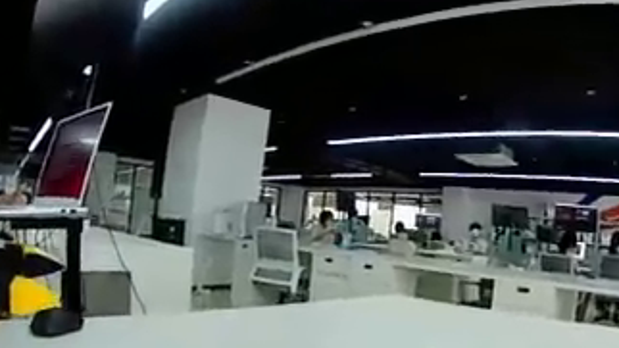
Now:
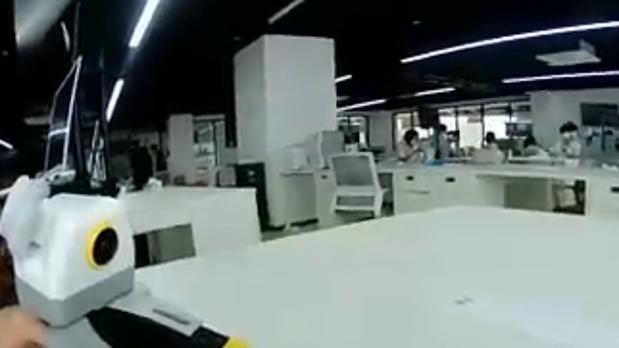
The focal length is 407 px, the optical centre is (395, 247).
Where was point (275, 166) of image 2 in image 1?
[197, 226]
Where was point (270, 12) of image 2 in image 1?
[220, 73]
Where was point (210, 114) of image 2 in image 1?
[136, 158]
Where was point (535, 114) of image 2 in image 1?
[445, 208]
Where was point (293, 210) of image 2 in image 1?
[206, 273]
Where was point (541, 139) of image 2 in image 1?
[448, 234]
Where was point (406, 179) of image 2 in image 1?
[325, 261]
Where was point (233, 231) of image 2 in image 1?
[170, 291]
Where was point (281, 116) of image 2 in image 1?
[210, 178]
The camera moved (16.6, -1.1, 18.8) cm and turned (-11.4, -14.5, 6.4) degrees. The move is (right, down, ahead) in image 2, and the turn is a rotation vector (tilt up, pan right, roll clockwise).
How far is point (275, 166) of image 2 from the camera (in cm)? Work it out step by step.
Match in image 1: (197, 226)
Lens distortion: too large to triangulate
Depth ≈ 471.3 cm
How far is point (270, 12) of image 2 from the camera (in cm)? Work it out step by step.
Match in image 1: (220, 73)
Lens distortion: too large to triangulate
Depth ≈ 389.8 cm
